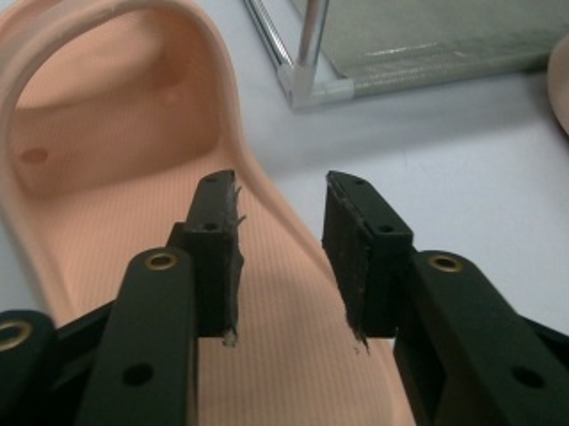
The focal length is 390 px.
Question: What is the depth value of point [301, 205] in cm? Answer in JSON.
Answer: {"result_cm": 17.8}

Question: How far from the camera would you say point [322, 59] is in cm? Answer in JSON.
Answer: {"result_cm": 23.7}

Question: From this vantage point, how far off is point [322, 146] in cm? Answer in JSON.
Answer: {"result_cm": 19.8}

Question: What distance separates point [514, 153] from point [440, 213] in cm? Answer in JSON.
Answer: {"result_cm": 6.3}

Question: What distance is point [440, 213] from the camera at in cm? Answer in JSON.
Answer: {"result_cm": 18.3}

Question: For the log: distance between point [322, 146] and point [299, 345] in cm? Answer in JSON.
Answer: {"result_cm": 10.3}

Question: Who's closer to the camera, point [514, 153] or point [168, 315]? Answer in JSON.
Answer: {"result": "point [168, 315]"}

